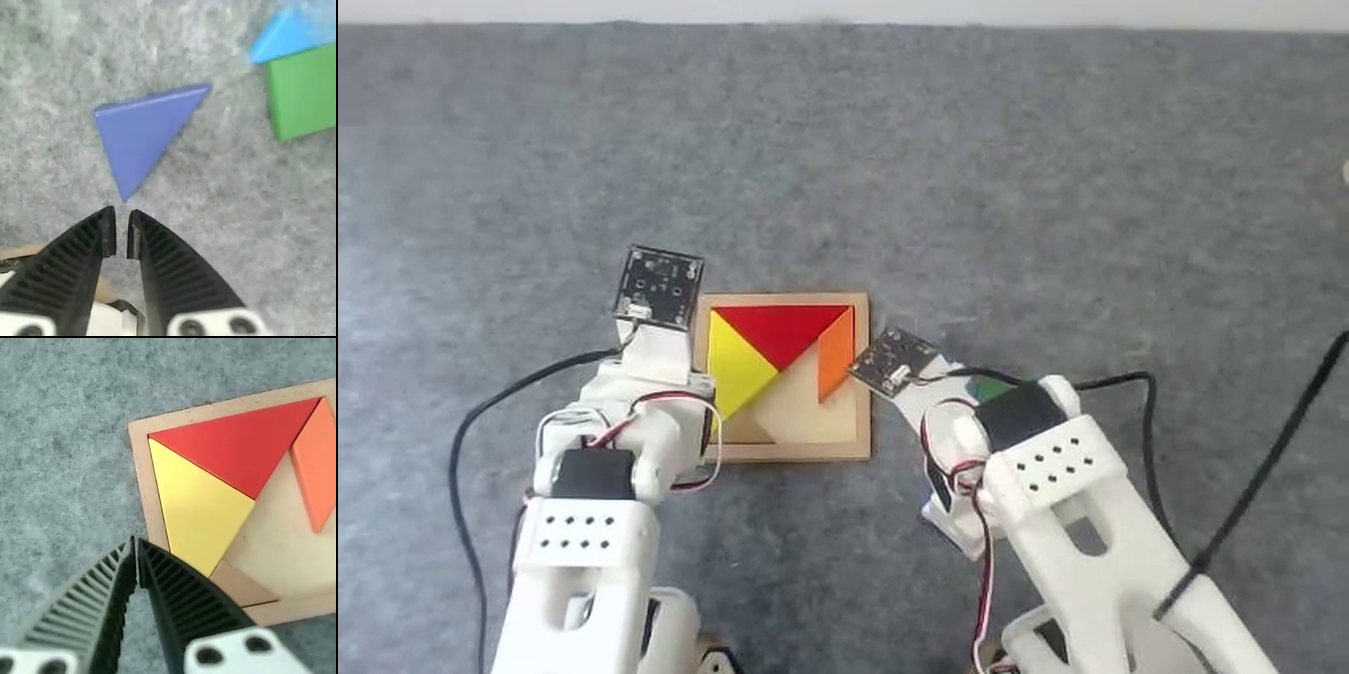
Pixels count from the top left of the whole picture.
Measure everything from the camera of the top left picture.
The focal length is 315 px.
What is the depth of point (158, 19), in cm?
11.9
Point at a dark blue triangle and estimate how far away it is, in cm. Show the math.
Position in the image: (145, 129)
Edges: (113, 102), (168, 144)
Size in the image = √((168 − 113)² + (144 − 102)²) = 69 px
Actual size ≈ 2.9 cm
Depth = focal length × actual size ÷ size in the image = 315 × 2.9 ÷ 69 = 13.2 cm
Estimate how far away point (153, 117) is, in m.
0.130
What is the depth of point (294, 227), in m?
0.165
